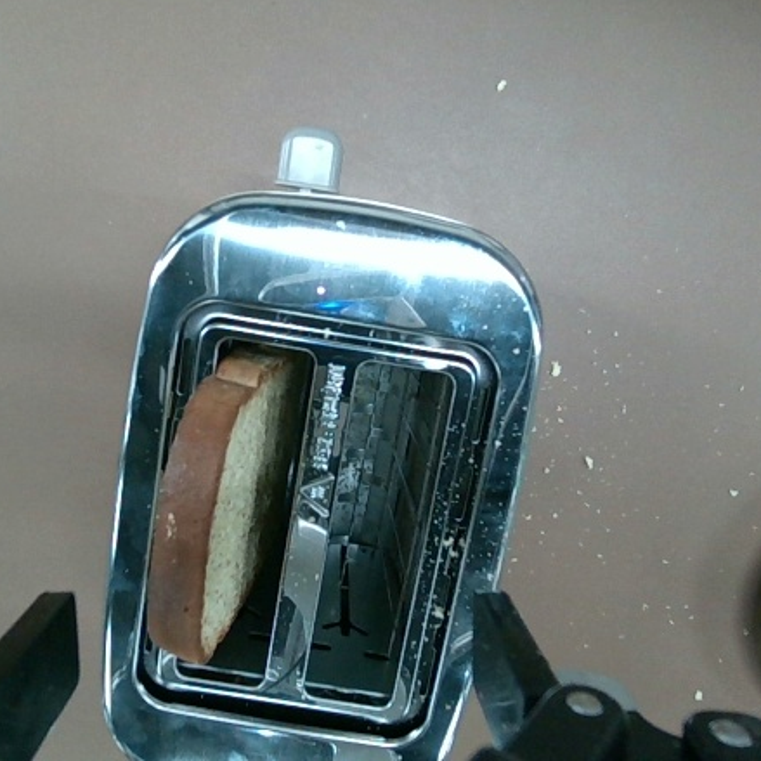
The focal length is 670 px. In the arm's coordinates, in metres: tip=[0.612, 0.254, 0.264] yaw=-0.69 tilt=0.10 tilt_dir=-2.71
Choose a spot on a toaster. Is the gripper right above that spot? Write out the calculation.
Toaster: at (325, 501)
Going straight down, the gripper lands at: (301, 478)
Error right in the image ≈ 0.008 m
Error up in the image ≈ -0.010 m
Image right, in the arm's axes = (cos(yaw), sin(yaw)) = (cos(-0.69), sin(-0.69)) = (0.771, -0.637)
Image up, in the arm's axes = (-sin(yaw), cos(yaw)) = (0.637, 0.771)
Move = error right × image right + error up × image up = 0.008 × (0.771, -0.637) + (-0.010) × (0.637, 0.771) = (0.000, -0.013) m
Goal = tip + move = (0.612, 0.254) + (0.000, -0.013) = (0.612, 0.241) m
Distance to move = √(0.000² + (-0.013)²) = 0.013 m
Lined up (within 0.02 m)? 0.013 < 0.02, so yes
